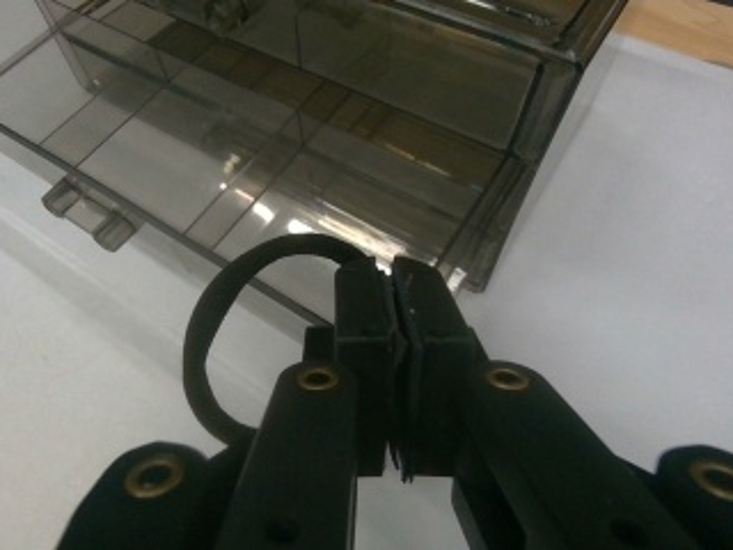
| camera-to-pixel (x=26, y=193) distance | 22.5 cm |
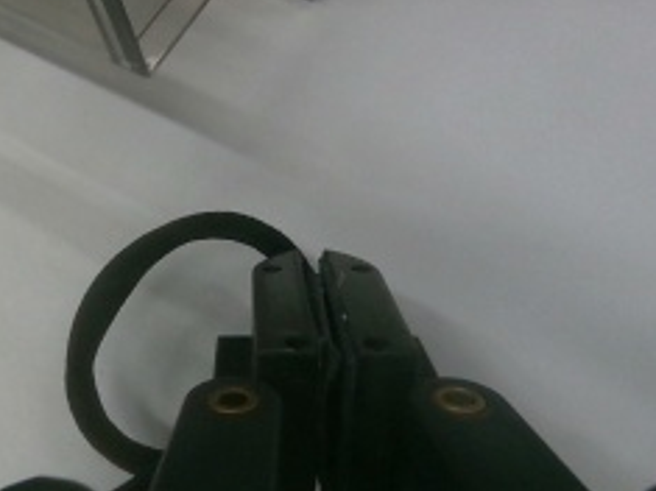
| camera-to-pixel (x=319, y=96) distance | 15.8 cm |
